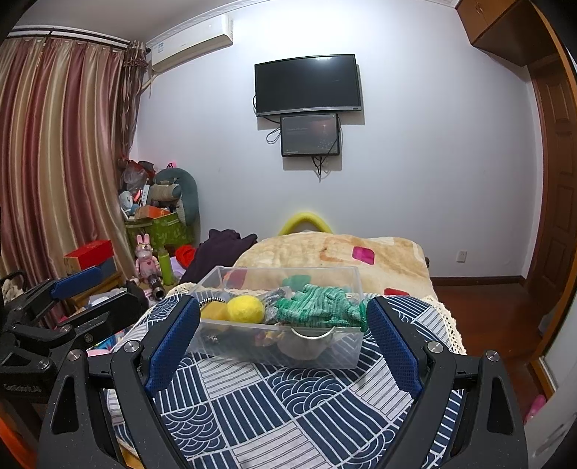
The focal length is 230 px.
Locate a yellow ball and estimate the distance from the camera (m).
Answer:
(246,309), 0.260 m

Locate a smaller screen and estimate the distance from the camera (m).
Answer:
(311, 135), 1.403 m

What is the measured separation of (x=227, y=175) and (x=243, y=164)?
0.526 feet

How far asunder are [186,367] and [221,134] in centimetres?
170.7

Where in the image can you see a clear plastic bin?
(288, 349)

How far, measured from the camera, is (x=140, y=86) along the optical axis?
154.9 cm

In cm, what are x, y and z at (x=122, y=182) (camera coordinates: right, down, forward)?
(-151.3, -48.6, 165.6)

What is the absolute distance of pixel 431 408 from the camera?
0.128ft

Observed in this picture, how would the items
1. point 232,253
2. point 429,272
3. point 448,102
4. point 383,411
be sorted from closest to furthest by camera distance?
point 383,411 → point 232,253 → point 448,102 → point 429,272

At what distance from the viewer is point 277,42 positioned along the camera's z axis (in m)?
1.29

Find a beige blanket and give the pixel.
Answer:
(344, 261)

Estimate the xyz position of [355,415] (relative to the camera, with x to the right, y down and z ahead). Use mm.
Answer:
(72, 187, 176)

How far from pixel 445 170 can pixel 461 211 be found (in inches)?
13.29

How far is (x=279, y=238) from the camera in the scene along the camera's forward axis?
0.96 metres

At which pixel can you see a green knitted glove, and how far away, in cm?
(322,305), 23.1 cm

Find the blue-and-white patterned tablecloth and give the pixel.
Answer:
(288, 412)

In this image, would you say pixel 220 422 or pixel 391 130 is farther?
pixel 391 130

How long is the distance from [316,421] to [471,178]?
71.14 inches

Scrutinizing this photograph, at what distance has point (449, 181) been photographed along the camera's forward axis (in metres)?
1.31

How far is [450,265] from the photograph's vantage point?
147.4 cm

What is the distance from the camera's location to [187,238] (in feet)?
5.75

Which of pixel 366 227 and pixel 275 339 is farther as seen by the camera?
pixel 366 227

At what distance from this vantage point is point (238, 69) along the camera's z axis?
1.42 m
